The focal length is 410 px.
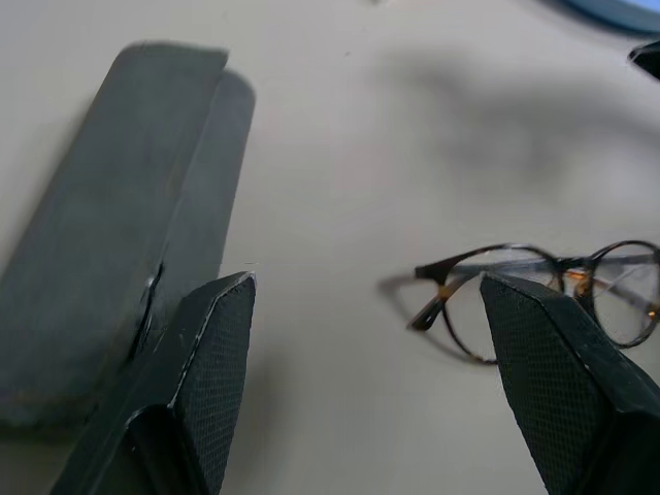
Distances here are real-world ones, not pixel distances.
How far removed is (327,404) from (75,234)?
9.4cm

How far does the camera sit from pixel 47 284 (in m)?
0.107

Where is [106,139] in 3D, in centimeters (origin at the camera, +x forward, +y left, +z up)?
(14.1, 7.9, 3.8)

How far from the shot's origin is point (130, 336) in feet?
0.332

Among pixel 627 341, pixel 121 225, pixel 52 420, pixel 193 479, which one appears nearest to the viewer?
pixel 193 479

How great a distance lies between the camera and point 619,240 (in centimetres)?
21.1

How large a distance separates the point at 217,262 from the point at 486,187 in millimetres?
144

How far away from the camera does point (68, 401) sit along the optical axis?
0.302 ft

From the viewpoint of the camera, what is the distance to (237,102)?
0.579ft

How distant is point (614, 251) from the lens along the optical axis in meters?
0.206

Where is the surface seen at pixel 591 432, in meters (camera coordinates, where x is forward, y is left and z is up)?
(0.061, -0.040, -0.028)

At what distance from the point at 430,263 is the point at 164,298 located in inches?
4.39

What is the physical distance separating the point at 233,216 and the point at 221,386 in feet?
0.359

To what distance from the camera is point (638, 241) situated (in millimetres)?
213

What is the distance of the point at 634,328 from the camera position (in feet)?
0.601

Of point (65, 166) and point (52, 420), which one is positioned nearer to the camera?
point (52, 420)

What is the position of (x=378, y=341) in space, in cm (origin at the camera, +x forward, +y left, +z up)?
(15.4, -1.8, -3.5)

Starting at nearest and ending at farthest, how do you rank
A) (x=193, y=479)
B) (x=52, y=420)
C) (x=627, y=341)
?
1. (x=193, y=479)
2. (x=52, y=420)
3. (x=627, y=341)

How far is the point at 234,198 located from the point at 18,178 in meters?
0.086

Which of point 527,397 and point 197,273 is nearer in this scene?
point 527,397

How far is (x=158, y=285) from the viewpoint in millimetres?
113

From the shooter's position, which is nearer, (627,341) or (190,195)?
(190,195)

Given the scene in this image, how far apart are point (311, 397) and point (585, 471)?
0.087 metres
